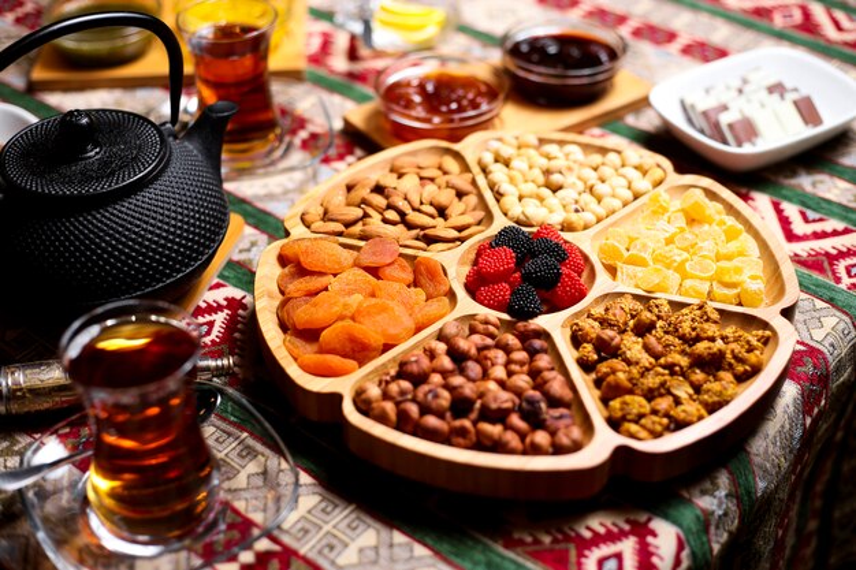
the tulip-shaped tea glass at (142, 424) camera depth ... 591mm
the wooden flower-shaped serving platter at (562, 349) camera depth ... 685mm
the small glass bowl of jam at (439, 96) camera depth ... 903mm
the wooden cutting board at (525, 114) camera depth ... 924mm
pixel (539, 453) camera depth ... 629mm
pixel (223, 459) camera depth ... 657mm
